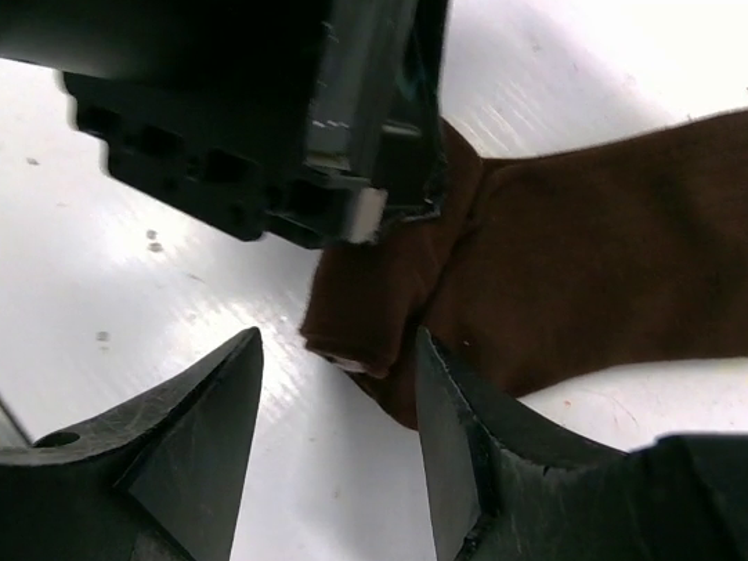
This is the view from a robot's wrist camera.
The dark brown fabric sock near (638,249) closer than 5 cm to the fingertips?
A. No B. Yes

A.

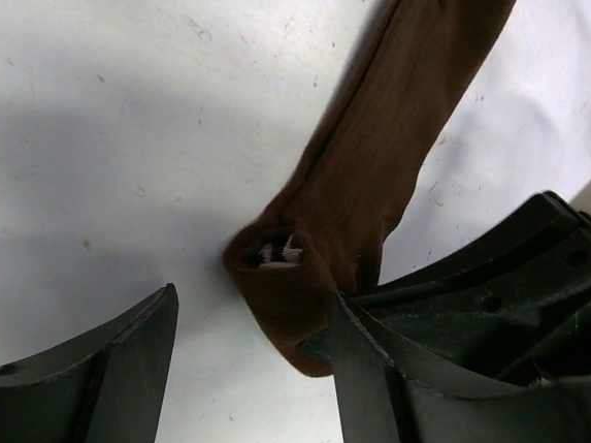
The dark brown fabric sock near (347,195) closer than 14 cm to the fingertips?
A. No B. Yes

B.

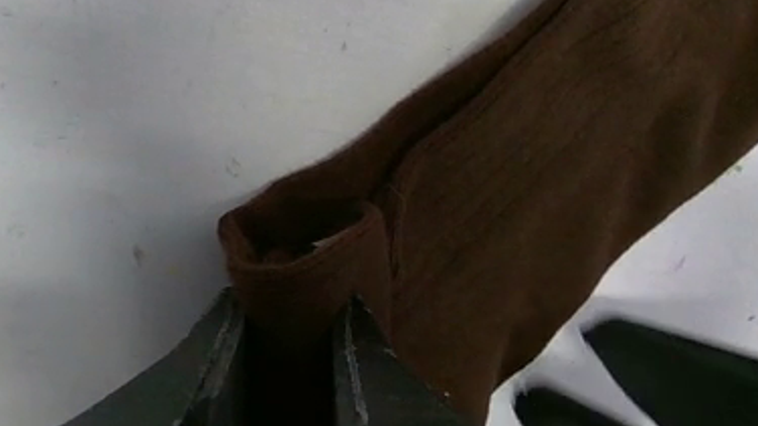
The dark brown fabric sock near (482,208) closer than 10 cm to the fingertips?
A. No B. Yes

B.

